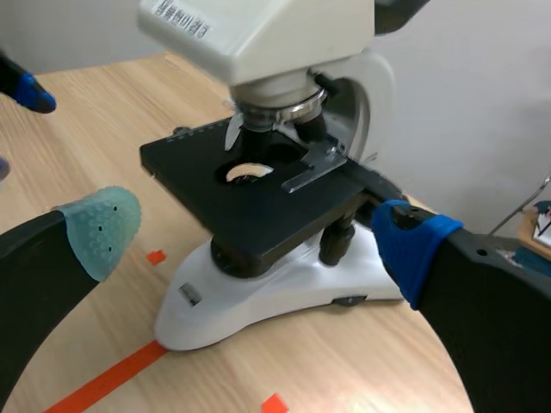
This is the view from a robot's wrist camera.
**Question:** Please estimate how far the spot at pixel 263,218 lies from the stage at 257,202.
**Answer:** About 1.5cm

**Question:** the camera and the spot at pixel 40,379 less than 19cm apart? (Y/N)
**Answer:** N

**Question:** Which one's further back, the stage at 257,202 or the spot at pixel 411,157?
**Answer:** The spot at pixel 411,157

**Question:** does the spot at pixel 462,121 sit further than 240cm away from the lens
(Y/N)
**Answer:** N

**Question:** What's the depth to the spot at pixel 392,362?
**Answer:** About 35.1cm

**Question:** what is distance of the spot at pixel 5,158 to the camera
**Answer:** About 48.6cm

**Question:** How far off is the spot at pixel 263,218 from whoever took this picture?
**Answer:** About 21.9cm

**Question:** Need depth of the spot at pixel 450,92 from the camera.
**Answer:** About 113.8cm

